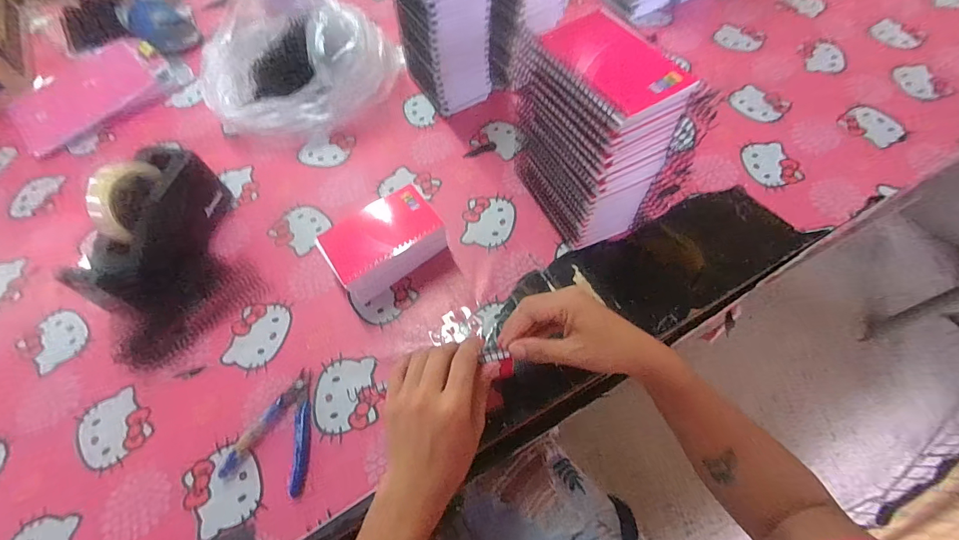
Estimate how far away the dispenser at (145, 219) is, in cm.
50.0
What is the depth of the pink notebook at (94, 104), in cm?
69.5
